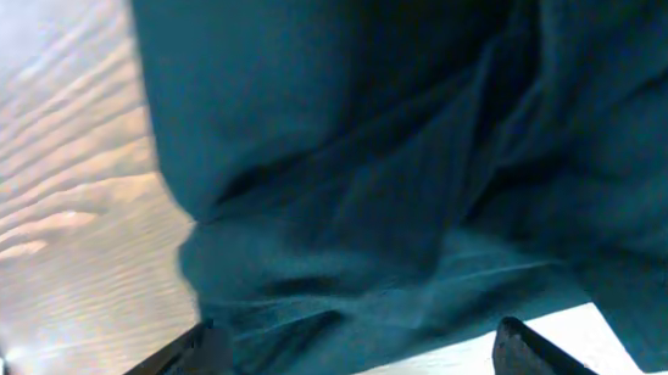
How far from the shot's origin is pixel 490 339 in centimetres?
14.0

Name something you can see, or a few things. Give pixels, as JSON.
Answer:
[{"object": "shirt", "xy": [385, 161]}]

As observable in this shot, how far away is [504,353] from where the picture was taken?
86 millimetres

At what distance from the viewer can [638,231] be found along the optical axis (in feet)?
0.343

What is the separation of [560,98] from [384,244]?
0.068 m

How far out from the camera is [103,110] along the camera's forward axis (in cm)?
21.3

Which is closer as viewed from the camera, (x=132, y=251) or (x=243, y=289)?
(x=243, y=289)

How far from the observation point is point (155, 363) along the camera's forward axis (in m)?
0.070

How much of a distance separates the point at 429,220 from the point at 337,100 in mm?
56

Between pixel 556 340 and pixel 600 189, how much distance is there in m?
0.056

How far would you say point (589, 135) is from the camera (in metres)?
0.107

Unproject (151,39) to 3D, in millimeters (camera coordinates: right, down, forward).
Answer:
(-81, -66, 182)

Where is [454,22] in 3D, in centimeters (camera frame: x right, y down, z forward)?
(3.8, -5.2, 12.4)

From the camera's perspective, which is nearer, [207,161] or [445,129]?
[445,129]

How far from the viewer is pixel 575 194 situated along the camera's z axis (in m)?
0.110

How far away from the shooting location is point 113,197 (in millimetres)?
222

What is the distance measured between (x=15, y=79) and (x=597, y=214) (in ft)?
0.998

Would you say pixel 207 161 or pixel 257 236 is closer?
pixel 257 236
